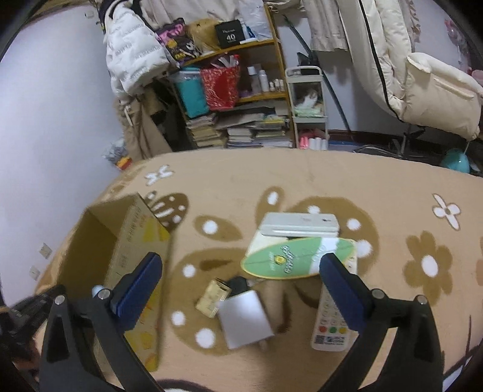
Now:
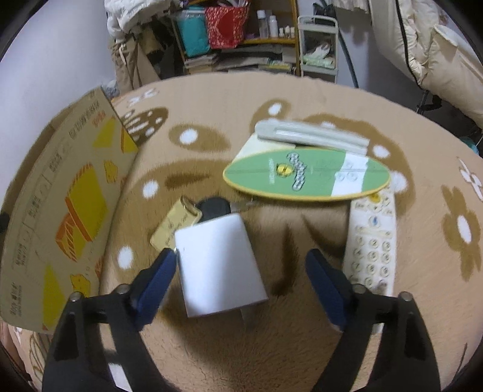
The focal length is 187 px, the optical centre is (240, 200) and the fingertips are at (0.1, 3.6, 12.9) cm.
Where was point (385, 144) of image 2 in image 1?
[358, 217]
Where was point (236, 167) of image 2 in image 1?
[249, 260]
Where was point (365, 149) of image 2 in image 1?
[336, 233]
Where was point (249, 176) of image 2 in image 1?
[258, 266]
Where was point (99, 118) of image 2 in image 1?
[142, 220]
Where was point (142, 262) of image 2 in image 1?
[192, 320]
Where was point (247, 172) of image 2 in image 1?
[256, 263]
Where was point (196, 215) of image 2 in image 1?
[227, 290]
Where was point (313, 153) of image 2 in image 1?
[299, 243]
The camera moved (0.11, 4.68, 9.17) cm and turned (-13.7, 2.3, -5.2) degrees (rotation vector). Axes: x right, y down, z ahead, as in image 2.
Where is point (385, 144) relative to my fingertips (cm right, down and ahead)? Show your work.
Match in image 1: (358, 217)
Lens distortion: too large to triangulate
Estimated depth ≈ 16.3 cm
Right of the camera ≈ 17.2 cm
Down from the camera ≈ -6.6 cm
From the fingertips = (right, down, depth) - fingertips = (17.2, -6.6, 16.3) - (0.1, 3.6, 12.9) = (17.1, -10.2, 3.4) cm
Between the fingers? no
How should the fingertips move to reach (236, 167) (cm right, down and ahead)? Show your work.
Match in image 1: (249, 260)
Lens distortion: too large to triangulate
Estimated depth ≈ 14.9 cm
Right of the camera = (x - centre x) * depth / focal length = (236 - 240) * 14.9 / 187 = -0.3 cm
Down from the camera = (y - centre y) * depth / focal length = (167 - 200) * 14.9 / 187 = -2.6 cm
From the fingertips = (right, down, depth) - fingertips = (-0.3, -2.6, 14.9) - (0.1, 3.6, 12.9) = (-0.4, -6.2, 2.0) cm
Between the fingers? no
